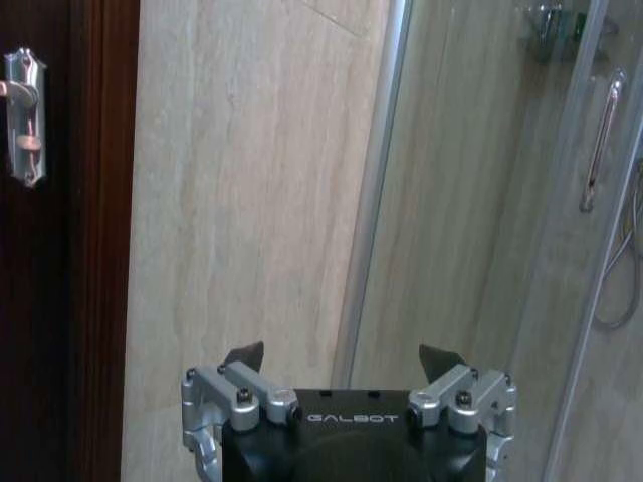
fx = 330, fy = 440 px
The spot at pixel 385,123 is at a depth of 30.3 inches.
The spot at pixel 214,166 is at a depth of 22.7 inches.
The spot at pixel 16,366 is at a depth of 21.5 inches.
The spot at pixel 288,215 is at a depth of 27.1 inches.
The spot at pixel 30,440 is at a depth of 22.8 inches.
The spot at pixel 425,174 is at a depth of 28.1 inches.
